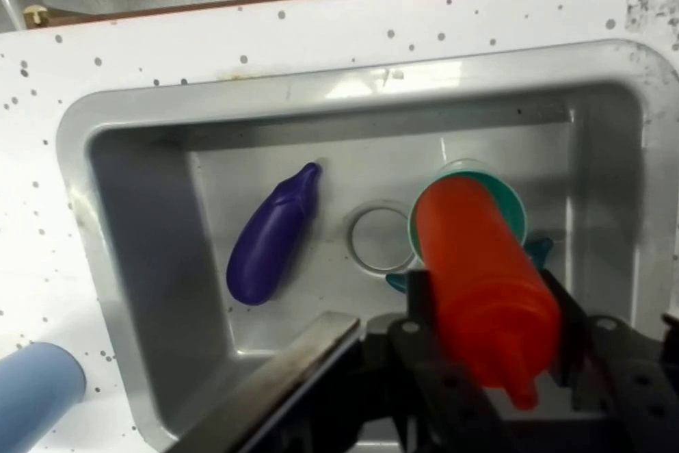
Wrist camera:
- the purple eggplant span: 3.5 inches
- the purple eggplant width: 1.2 inches
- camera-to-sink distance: 7.5 inches
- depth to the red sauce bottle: 5.7 inches
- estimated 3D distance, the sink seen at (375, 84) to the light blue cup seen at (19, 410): 8.3 inches
